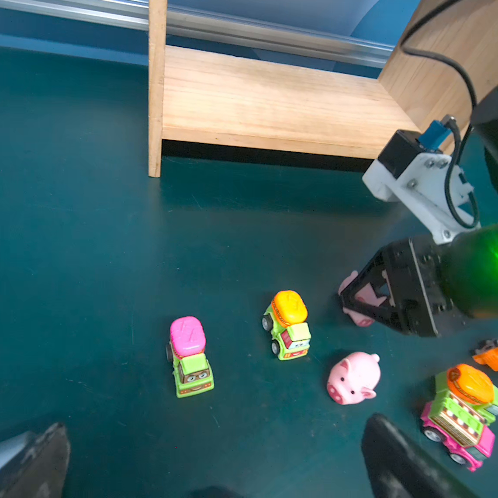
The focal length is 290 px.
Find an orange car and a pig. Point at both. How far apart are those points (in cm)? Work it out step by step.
Orange car: at (491, 354), depth ≈ 28.8 cm
Pig: at (354, 375), depth ≈ 24.0 cm
Difference in the image plane ≈ 15.9 cm
Depth difference = 28.8 − 24.0 = 4.8 cm
Distance = √(difference in the image plane² + depth difference²) = √(15.9² + 4.8²) = 16.6 cm
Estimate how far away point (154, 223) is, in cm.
32.0
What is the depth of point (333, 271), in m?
0.33
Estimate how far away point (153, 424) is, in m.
0.21
